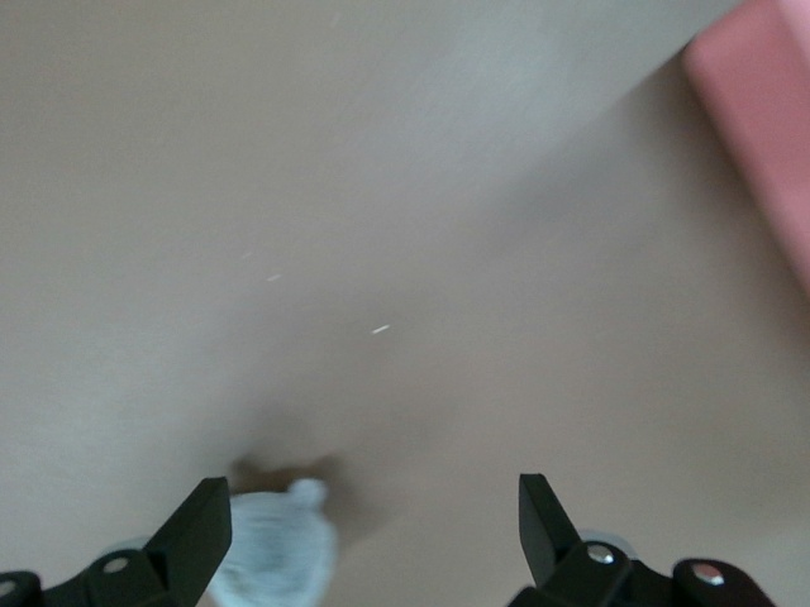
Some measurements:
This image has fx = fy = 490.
| distance, fingertips to the grey plush toy seen at (281, 546) | 23.1 centimetres |
